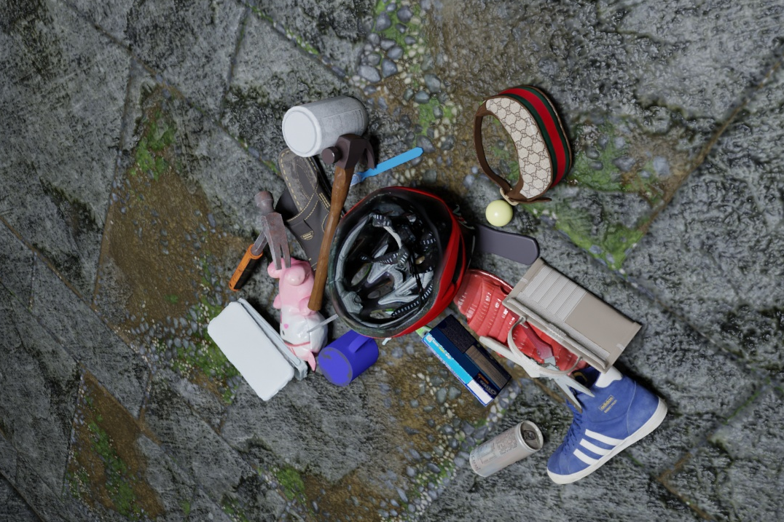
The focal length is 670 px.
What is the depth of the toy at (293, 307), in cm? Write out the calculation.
Edge pixels: (283, 259), (311, 370)
True size across the view ≈ 21.9 cm
Size in the image = √((311 − 283)² + (370 − 259)²) = 114 px
Depth = focal length × true size / size in the image = 670 × 21.9 / 114 = 128.7 cm
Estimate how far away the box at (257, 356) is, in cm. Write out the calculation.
Edge pixels: (230, 302), (301, 379)
True size across the view ≈ 21.2 cm
Size in the image = √((301 − 230)² + (379 − 302)²) = 105 px
Depth = focal length × true size / size in the image = 670 × 21.2 / 105 = 135.3 cm
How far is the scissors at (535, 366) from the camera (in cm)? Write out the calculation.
Edge pixels: (479, 337), (582, 409)
True size across the view ≈ 18.5 cm
Size in the image = √((582 − 479)² + (409 − 337)²) = 126 px
Depth = focal length × true size / size in the image = 670 × 18.5 / 126 = 98.4 cm
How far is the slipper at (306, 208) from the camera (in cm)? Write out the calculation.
Edge pixels: (317, 157), (312, 267)
True size across the view ≈ 19.5 cm
Size in the image = √((317 − 312)² + (267 − 157)²) = 110 px
Depth = focal length × true size / size in the image = 670 × 19.5 / 110 = 118.8 cm
